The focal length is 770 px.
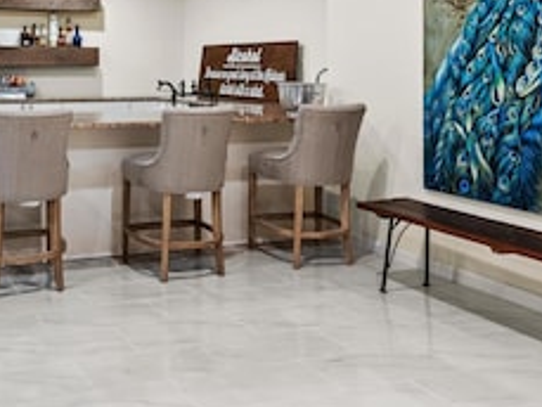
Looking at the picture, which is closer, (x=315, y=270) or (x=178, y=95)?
(x=315, y=270)

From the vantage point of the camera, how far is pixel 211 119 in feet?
15.1

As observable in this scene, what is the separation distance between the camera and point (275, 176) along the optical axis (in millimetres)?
5156

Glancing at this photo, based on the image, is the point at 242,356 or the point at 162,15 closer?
the point at 242,356

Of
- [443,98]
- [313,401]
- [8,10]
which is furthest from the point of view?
[8,10]

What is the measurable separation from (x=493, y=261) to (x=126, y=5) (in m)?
5.44

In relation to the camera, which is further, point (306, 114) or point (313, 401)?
point (306, 114)

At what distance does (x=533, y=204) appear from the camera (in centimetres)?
439

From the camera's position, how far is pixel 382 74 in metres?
5.36

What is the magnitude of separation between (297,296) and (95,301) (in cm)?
113

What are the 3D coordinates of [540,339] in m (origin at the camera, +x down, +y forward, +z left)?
(0.62, 4.11, -1.23)

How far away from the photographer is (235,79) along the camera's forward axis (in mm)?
7692

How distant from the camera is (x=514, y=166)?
4.44 metres

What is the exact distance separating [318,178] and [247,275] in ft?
2.53

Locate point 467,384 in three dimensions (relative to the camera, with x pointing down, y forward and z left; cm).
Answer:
(72, 350, -77)

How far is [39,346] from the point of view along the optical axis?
3530 millimetres

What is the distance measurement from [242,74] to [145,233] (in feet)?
9.05

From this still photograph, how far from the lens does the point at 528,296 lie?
459 cm

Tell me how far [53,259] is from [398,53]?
8.49 feet

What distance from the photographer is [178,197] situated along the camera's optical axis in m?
5.36

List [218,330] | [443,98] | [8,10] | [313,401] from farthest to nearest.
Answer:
[8,10], [443,98], [218,330], [313,401]

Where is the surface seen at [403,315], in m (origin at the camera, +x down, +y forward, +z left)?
(0.57, 4.35, -0.65)

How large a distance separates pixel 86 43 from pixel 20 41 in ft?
2.56
